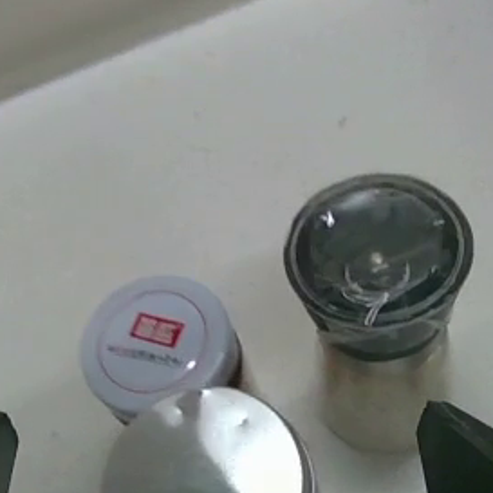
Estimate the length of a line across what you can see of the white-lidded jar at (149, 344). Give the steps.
Physical size ≈ 6.0 cm
Edges: (83, 368), (228, 317)
Size in the image = √((228 - 83)² + (368 - 317)²) = 154 px
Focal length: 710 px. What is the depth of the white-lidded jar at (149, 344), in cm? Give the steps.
Depth = focal length × physical size / size in the image = 710 × 6.0 / 154 = 27.7 cm
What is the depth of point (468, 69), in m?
0.441
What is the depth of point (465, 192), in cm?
39.9
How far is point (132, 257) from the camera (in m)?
0.420
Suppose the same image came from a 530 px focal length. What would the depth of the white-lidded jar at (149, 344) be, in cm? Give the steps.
Depth = focal length × physical size / size in the image = 530 × 6.0 / 154 = 20.6 cm
